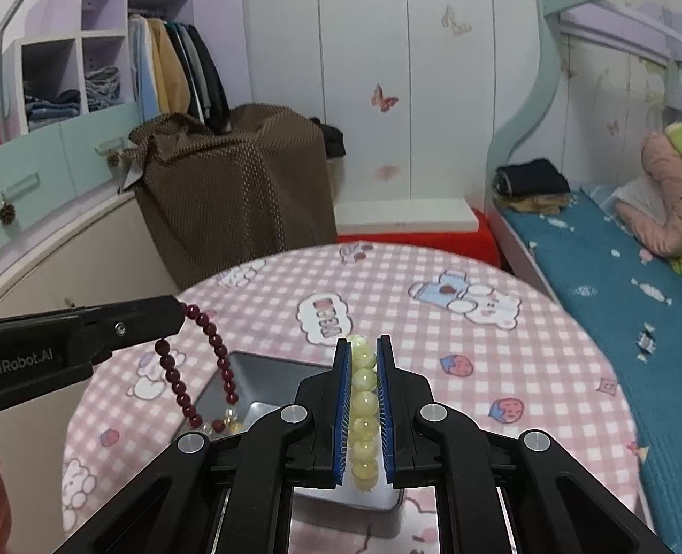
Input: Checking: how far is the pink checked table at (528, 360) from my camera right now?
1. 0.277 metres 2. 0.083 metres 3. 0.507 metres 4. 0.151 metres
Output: 1. 0.277 metres
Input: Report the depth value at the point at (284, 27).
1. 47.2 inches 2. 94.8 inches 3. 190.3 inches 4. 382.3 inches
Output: 1. 47.2 inches
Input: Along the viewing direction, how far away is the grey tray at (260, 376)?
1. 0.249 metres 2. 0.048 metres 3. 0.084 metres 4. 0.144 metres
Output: 1. 0.249 metres
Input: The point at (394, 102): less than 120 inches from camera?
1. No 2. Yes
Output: 2. Yes
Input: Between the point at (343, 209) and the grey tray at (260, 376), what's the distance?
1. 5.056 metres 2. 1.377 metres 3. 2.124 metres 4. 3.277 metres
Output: 2. 1.377 metres
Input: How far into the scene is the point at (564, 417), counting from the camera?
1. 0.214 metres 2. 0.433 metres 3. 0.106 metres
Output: 1. 0.214 metres
